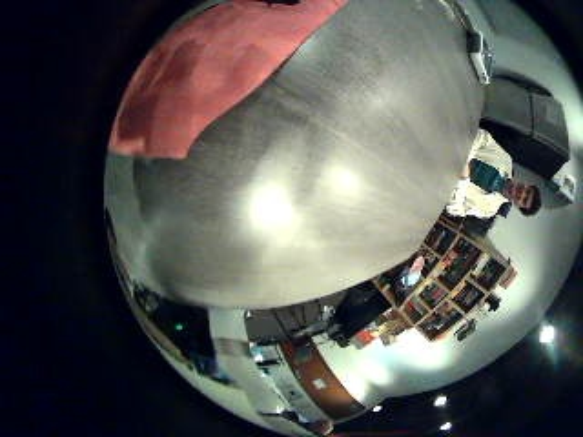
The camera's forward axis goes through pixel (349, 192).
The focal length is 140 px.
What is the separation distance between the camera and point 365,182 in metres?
0.169

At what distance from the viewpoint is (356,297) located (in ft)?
5.492

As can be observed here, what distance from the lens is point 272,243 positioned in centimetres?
13.6

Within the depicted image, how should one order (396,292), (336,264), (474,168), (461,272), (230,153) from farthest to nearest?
(461,272) → (396,292) → (474,168) → (336,264) → (230,153)

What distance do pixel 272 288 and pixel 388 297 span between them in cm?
232.2

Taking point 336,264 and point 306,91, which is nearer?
point 306,91

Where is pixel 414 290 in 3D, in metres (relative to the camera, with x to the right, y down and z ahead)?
(0.931, 1.411, 1.584)

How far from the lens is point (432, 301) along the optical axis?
1.391 meters

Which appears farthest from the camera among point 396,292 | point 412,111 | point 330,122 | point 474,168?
point 396,292

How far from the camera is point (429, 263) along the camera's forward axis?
68.22 inches

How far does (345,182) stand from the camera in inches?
6.05

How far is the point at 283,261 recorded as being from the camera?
0.506 feet

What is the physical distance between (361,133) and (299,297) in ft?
0.960

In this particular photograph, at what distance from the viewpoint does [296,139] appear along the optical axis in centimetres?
10.7

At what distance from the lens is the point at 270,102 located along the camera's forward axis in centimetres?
8.3

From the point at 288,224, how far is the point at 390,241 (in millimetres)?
226

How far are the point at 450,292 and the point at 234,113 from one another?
2.195 m

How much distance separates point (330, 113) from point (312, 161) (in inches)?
1.83

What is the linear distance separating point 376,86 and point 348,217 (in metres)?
0.160

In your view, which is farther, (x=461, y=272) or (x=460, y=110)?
(x=461, y=272)

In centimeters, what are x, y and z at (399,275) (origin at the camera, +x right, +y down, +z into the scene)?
(50.9, 84.8, 120.8)

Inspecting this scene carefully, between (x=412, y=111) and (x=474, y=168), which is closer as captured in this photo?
(x=412, y=111)

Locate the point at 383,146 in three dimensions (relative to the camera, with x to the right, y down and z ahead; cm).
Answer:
(4.1, -5.6, 16.0)
